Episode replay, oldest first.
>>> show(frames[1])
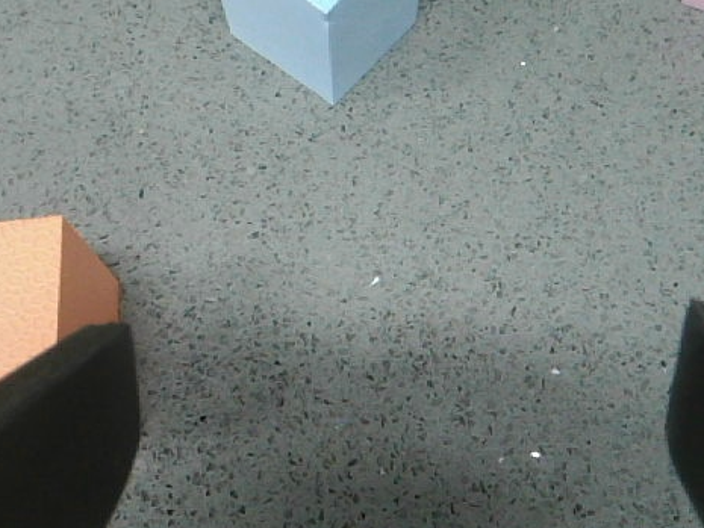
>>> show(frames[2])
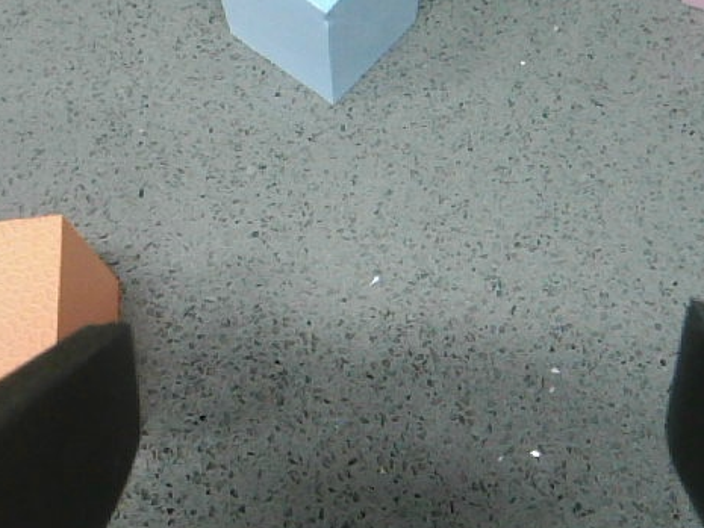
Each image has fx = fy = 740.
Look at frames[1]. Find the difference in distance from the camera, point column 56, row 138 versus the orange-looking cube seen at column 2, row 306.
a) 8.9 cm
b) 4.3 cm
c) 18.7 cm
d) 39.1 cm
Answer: a
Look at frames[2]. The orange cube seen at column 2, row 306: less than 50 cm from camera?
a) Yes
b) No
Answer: a
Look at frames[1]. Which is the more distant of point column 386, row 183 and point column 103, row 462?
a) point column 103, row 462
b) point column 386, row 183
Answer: b
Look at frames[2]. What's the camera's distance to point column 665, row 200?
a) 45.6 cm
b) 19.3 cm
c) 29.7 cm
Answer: c
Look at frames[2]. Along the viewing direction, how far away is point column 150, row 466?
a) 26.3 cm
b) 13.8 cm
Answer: a
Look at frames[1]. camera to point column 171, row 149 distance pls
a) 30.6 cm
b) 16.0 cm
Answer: a
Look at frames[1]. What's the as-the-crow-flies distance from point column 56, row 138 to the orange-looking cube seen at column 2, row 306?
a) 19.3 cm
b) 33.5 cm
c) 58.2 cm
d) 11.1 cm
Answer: d
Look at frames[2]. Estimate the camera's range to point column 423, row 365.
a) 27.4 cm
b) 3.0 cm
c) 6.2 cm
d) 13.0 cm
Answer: a
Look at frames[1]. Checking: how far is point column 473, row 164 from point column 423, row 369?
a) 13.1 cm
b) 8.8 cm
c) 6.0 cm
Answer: b
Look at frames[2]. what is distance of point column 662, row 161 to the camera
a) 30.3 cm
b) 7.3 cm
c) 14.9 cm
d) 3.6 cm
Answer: a
